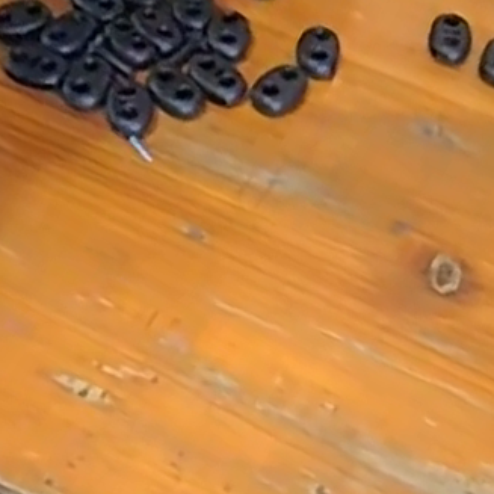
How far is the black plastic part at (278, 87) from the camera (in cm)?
31.6
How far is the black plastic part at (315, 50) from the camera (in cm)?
32.6
